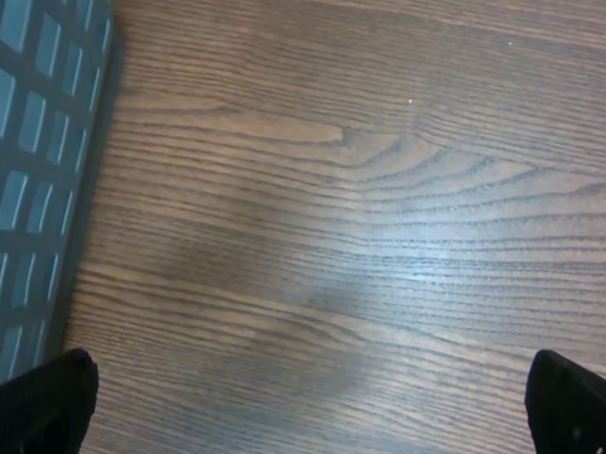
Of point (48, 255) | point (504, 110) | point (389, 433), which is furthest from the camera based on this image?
point (504, 110)

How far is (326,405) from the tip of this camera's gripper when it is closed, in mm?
186

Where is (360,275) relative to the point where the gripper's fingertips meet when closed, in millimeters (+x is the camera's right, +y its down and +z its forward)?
(38, -2, 175)

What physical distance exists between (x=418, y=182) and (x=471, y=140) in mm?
47

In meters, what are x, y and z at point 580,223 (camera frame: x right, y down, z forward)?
(0.186, -0.002, 0.271)

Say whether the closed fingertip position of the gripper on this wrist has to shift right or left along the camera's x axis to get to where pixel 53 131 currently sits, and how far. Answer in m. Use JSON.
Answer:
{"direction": "left", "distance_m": 0.125}

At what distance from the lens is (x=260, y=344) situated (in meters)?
0.27

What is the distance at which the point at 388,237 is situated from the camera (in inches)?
10.72

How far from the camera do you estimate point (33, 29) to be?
0.18m

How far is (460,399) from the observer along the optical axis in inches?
10.27

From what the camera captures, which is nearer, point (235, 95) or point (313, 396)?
point (313, 396)

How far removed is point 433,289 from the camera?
26.8 centimetres

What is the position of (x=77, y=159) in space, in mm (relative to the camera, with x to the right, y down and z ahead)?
(-131, -39, 239)

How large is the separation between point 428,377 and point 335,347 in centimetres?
6.3

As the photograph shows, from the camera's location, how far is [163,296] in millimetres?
271

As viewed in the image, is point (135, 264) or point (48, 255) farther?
point (135, 264)

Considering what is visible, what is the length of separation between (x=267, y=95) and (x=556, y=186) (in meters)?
0.21

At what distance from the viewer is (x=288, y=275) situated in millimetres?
271

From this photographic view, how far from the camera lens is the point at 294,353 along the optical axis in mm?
266

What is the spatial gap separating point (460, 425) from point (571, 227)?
150 millimetres

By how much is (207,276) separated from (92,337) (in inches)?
3.35

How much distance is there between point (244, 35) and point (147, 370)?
0.24m

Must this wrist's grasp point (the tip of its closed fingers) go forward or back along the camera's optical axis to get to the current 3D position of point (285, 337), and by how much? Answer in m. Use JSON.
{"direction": "forward", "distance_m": 0.172}

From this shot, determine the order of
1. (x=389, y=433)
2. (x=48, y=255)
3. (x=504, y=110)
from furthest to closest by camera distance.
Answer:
(x=504, y=110), (x=389, y=433), (x=48, y=255)

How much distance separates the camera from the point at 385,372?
26.3cm

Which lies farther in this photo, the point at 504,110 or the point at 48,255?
the point at 504,110

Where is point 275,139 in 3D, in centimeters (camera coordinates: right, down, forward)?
(-1.9, -6.0, 28.1)
